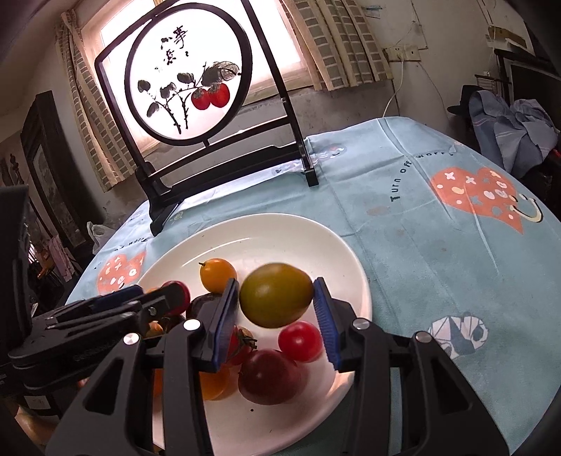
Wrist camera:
Find the distance between the yellow-green tomato @ x=276, y=294 and the camera. I need it in mm. No need to be exact. Just the number.
104
distance from camera to the surface at x=379, y=184 (mm)? No need to be exact. Just the number.
262
Need depth of the surface at x=172, y=238 from the camera. I need it in mm. No need to be exact. Just the number.
351
Judge whether the surface at x=314, y=412 lies more than 60 mm away from the camera.
Yep
is the surface at x=302, y=256 more distant from the lens than the surface at x=382, y=58
Nope
What depth does the camera see the surface at x=275, y=152 at (mm)? No need to be exact. Just the number.
391
Give me the depth of the surface at x=217, y=294. I need it in mm. No need to be exact. Just the number.
191
Estimate the distance that separates the yellow-green tomato @ x=276, y=294 and the surface at x=275, y=152. I need it in mm. No need to be exact. Just the number.
338
